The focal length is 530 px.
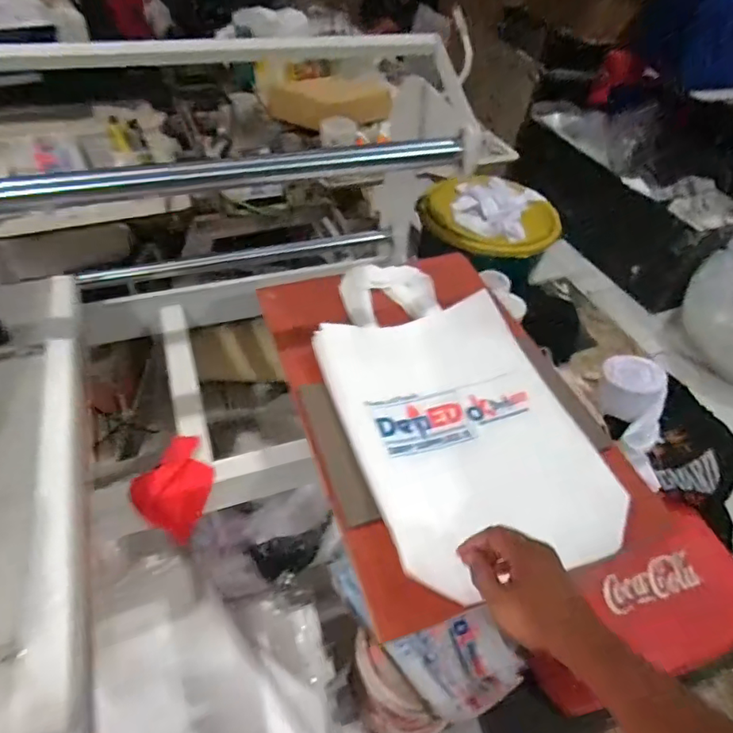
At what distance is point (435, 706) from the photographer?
82.3 cm

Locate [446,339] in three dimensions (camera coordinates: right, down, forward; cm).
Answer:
(12.5, -4.3, 83.9)

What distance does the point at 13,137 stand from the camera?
4.313 feet

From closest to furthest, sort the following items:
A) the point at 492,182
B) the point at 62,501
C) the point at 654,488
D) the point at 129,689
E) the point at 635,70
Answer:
the point at 62,501 → the point at 129,689 → the point at 654,488 → the point at 492,182 → the point at 635,70

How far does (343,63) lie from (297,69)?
142 millimetres

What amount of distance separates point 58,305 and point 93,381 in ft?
2.202

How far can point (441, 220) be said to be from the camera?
1731mm

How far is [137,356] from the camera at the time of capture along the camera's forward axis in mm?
1405

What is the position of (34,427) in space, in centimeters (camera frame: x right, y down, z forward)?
(-37.8, 7.0, 60.6)

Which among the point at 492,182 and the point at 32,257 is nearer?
the point at 32,257

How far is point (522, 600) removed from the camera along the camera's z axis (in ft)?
1.547

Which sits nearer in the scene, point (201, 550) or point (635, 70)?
point (201, 550)

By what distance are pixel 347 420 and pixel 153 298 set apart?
1.927 feet

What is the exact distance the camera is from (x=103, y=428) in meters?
1.394

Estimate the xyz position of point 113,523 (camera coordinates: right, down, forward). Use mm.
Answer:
(-558, 346, 1175)

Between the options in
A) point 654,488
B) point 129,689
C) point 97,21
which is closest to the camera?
point 129,689

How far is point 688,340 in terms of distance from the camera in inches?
86.96

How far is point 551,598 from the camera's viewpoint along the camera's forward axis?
0.469m

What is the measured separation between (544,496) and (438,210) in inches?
49.82

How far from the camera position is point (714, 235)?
2178mm

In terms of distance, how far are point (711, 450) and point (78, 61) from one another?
1.824 metres

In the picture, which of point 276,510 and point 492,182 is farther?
point 492,182

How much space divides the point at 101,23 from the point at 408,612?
1.642 metres
